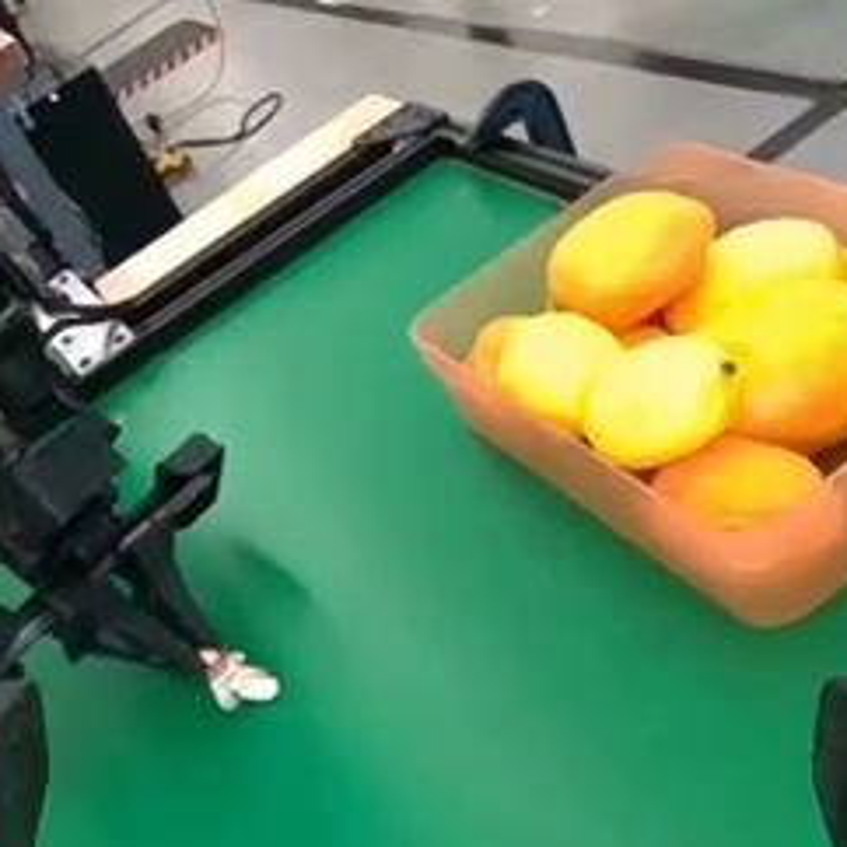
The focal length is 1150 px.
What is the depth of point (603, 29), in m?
3.108
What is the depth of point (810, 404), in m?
0.461
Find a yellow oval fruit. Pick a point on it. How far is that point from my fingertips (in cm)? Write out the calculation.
Where the fingertips would meet: pixel (440, 738), depth ≈ 10.9 cm
Yellow oval fruit: pixel (631, 250), depth ≈ 52.0 cm
Ahead = object depth - fingertip depth = 52.0 - 10.9 = 41.1 cm
Right of the fingertips ≈ 12.7 cm
Down from the fingertips ≈ -15.2 cm
Total distance = √(ahead² + right² + down²) = √(41.1² + 12.7² + (-15.2)²) = 45.6 cm
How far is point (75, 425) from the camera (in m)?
0.536
